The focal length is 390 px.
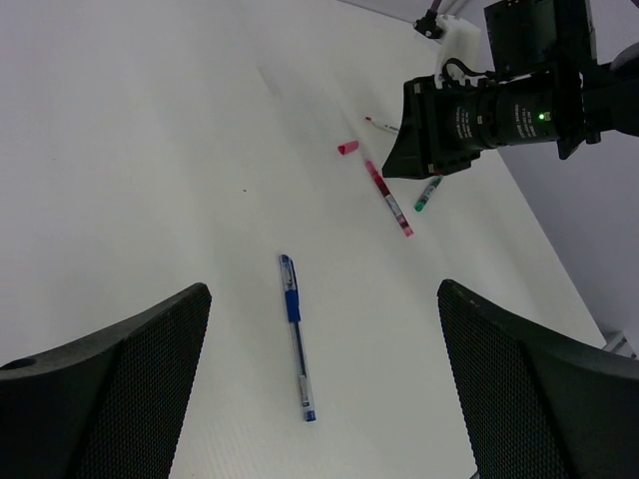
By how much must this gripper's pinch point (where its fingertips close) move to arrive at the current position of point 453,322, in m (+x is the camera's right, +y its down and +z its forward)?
(0.045, 0.009, -0.017)

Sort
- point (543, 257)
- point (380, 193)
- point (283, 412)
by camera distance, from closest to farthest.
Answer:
point (283, 412)
point (380, 193)
point (543, 257)

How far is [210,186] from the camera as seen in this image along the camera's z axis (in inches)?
14.69

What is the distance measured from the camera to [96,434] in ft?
0.255

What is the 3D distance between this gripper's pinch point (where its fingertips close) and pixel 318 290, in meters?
0.240

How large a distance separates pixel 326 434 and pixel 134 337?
279 millimetres

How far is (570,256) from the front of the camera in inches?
29.35

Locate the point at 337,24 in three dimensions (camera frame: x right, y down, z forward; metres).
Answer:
(0.021, -0.356, 0.640)

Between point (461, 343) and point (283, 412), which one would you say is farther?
point (283, 412)

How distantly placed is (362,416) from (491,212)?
0.425m

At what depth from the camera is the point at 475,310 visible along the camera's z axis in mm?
113

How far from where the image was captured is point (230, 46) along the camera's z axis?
476mm

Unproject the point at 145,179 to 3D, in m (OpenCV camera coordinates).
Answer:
(-0.157, -0.054, 0.341)

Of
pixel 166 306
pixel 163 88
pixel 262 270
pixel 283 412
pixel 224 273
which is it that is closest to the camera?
pixel 166 306

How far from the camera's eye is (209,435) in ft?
0.925

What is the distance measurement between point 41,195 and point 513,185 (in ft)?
2.349

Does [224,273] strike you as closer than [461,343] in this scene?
No

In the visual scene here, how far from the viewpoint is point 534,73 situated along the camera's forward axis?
307mm

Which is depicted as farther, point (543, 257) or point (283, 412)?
point (543, 257)

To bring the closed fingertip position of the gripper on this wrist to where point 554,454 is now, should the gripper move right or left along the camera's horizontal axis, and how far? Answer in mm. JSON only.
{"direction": "right", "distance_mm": 45}

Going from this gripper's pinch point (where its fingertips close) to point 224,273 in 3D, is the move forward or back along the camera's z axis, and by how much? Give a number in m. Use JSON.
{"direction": "forward", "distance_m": 0.193}

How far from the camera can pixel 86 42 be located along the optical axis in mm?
370

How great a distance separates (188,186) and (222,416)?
0.201 m

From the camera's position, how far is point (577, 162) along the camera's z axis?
0.711 meters

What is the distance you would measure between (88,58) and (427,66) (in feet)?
1.953

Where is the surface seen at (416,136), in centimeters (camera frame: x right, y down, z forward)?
(9.3, -10.7, 40.0)

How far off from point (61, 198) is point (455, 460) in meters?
0.428
